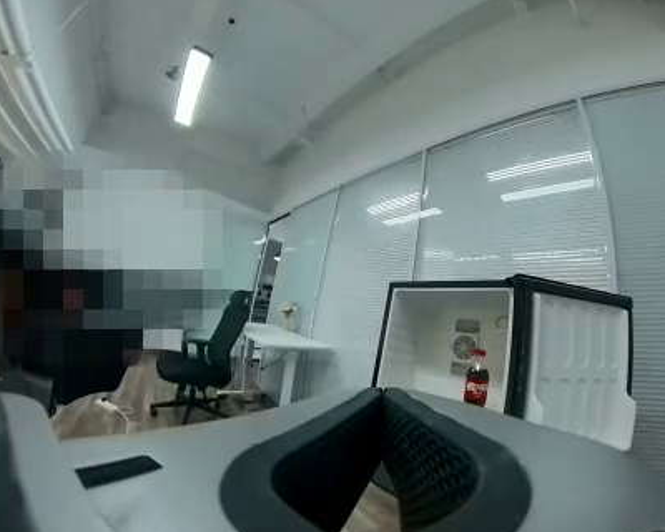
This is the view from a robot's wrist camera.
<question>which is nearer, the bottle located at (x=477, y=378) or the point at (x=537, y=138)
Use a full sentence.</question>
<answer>Between the bottle located at (x=477, y=378) and the point at (x=537, y=138), the one that comes first in depth is the bottle located at (x=477, y=378).</answer>
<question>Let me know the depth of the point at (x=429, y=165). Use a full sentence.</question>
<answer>The camera is separated from the point at (x=429, y=165) by 1.65 m.</answer>
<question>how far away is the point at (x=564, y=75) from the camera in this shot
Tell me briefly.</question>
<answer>The depth of the point at (x=564, y=75) is 0.87 m.</answer>
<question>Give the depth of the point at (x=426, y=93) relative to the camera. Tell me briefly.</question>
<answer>The depth of the point at (x=426, y=93) is 1.84 m.</answer>
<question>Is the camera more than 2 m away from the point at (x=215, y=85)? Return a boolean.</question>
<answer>True</answer>
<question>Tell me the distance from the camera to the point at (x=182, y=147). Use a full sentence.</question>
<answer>The estimated depth of the point at (x=182, y=147) from the camera is 3.47 m.</answer>
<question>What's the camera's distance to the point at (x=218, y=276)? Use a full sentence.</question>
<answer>The distance between the camera and the point at (x=218, y=276) comes out to 3.76 m.</answer>
